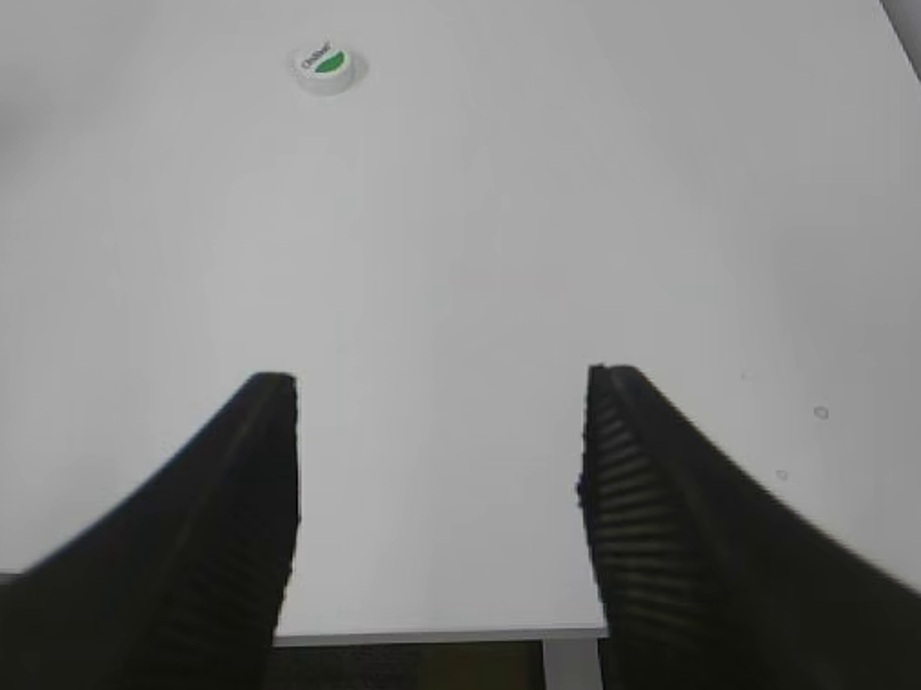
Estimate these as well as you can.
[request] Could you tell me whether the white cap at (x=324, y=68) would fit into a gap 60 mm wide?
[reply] Yep
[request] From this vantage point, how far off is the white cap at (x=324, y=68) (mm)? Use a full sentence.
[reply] The white cap at (x=324, y=68) is at a depth of 467 mm.
